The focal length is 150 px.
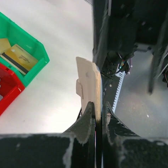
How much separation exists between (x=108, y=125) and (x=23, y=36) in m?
0.452

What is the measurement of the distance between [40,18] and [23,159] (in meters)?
0.635

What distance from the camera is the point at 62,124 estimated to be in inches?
19.29

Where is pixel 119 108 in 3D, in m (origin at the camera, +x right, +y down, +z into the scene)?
(0.145, 0.100, 0.605)

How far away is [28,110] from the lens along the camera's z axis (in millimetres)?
464

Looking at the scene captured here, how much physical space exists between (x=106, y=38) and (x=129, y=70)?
529 millimetres

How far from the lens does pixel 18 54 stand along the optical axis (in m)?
0.499

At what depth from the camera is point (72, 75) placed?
0.568 meters

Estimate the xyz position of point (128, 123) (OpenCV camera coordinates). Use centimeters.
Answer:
(17.8, 15.6, 59.8)

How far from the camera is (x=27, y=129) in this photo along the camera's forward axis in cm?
44.5

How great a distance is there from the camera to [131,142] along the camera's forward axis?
0.032m

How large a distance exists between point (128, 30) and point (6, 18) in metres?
0.380

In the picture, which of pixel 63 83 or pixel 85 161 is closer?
pixel 85 161

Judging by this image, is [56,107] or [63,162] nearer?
[63,162]

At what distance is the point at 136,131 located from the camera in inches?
23.66

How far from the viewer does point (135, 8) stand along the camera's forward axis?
0.623 feet

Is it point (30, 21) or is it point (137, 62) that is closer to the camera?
point (30, 21)

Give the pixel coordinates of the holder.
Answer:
(89, 78)
